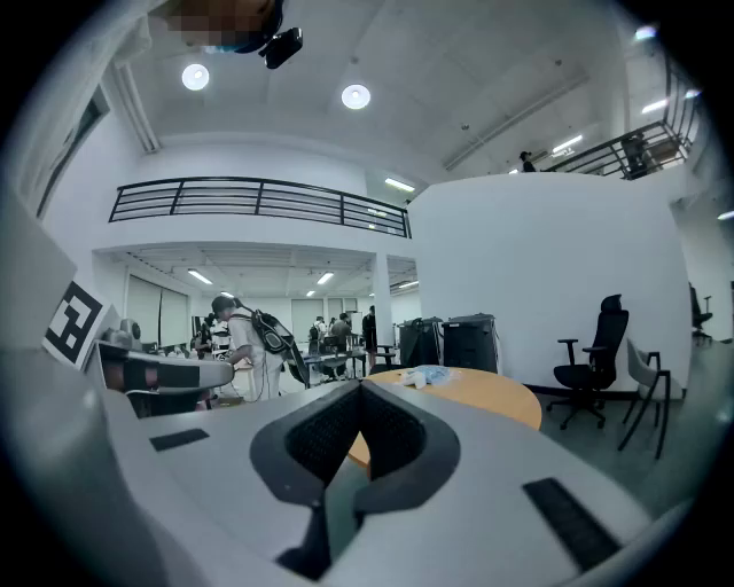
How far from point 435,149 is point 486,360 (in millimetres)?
5862

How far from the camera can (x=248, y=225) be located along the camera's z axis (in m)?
2.109

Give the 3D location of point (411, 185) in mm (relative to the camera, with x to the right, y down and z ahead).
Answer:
(1454, -3562, 4998)

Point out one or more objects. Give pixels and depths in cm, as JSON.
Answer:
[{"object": "table", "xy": [487, 396], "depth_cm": 63.6}]

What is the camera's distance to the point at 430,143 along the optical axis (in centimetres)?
401.2

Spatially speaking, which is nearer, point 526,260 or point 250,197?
point 526,260

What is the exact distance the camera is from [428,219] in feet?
9.979

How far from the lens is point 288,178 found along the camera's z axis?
2685 mm

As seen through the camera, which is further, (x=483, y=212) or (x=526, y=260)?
(x=483, y=212)

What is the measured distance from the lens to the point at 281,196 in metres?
2.537

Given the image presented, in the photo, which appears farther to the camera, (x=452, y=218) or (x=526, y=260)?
(x=452, y=218)

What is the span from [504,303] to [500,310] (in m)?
0.101

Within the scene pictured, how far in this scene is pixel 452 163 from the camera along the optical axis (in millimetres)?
4517

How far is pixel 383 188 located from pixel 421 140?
1.892m

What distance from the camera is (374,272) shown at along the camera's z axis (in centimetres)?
310.8

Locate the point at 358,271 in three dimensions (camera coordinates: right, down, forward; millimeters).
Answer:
(-207, -602, 4416)

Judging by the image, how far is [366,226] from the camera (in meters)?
3.283

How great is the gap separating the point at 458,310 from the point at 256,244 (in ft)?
10.413
